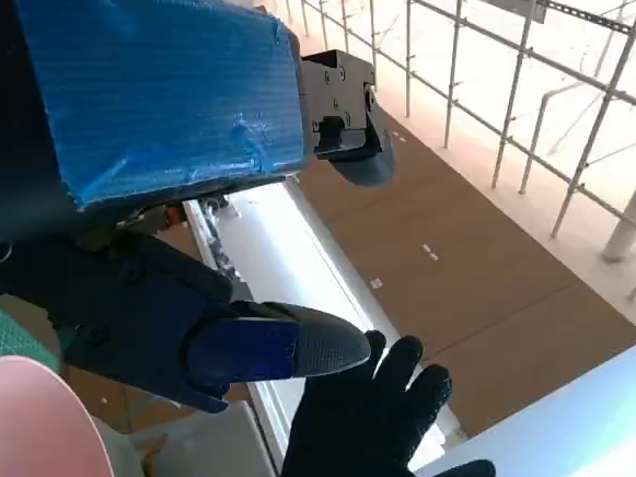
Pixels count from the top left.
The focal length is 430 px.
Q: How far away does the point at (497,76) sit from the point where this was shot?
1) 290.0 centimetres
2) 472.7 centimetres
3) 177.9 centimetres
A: 1) 290.0 centimetres
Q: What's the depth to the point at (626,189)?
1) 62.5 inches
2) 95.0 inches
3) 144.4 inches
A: 2) 95.0 inches
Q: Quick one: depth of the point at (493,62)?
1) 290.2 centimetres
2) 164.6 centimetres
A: 1) 290.2 centimetres
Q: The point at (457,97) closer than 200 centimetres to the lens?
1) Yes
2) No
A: 2) No
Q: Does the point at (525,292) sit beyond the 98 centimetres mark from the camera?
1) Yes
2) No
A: 1) Yes
